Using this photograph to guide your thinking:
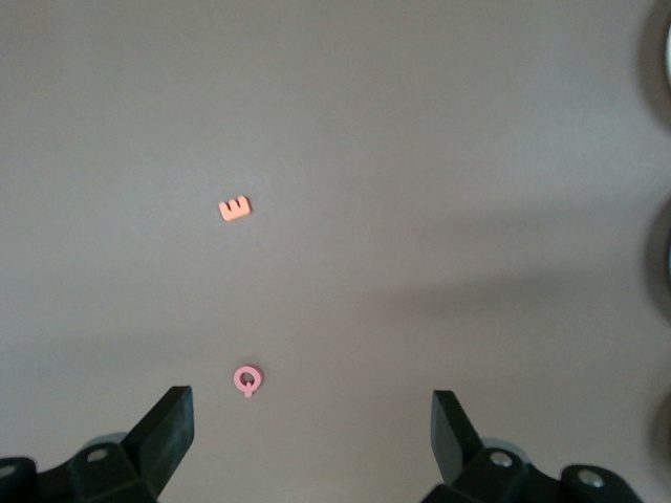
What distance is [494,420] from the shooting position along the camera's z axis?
478mm

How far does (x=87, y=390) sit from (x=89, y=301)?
0.116m

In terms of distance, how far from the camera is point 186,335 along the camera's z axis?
0.489m

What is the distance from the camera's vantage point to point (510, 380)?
0.471 meters

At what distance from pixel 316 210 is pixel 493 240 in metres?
0.201

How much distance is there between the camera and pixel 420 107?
44.0 cm

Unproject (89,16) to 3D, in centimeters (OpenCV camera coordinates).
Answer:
(-27.8, -26.8, 45.0)

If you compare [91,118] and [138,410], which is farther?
[138,410]

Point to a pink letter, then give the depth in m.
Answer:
(249, 380), 0.490 m

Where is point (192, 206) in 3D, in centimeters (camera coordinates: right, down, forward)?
(-16.9, -5.7, 46.9)

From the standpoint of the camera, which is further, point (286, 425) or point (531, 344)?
point (286, 425)

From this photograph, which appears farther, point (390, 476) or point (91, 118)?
point (390, 476)

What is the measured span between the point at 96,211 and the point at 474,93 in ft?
1.478

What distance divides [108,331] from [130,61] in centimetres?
31.9

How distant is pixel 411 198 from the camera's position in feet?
1.484

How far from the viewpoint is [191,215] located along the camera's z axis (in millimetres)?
470

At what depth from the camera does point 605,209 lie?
44.1 centimetres

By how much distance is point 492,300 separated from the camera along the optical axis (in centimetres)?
46.1
